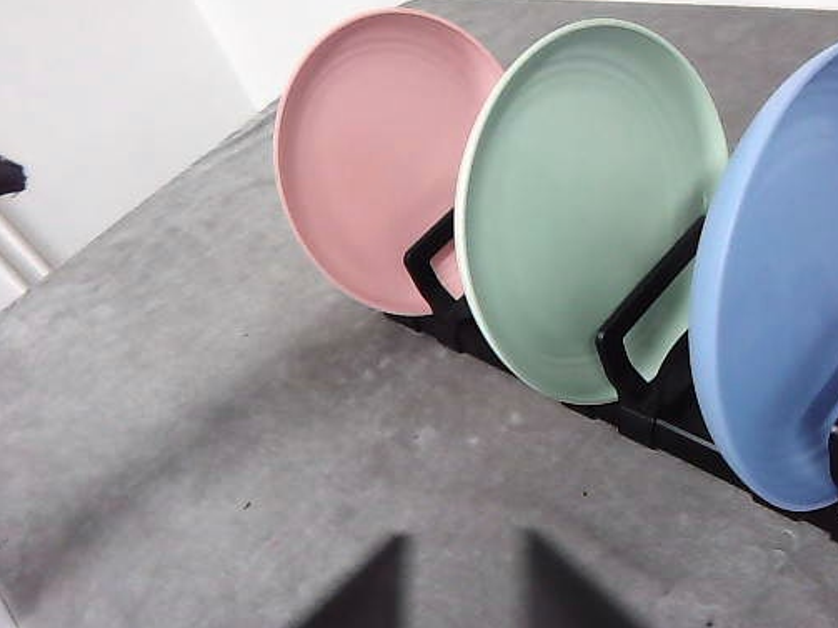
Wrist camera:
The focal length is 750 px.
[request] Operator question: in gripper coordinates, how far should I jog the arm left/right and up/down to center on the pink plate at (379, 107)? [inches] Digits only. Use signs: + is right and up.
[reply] -2.2, +2.3
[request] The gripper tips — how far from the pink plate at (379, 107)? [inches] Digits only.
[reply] 17.6
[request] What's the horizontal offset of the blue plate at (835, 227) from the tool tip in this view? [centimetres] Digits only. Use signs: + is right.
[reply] +16.9
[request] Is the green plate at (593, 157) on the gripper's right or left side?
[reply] right
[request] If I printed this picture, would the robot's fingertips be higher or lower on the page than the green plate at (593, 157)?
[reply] lower
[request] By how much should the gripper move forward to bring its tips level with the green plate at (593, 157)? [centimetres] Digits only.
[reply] 32.6
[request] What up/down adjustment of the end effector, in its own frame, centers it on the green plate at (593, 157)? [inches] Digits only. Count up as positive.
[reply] +1.4
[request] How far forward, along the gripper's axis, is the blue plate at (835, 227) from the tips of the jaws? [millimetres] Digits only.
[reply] 239
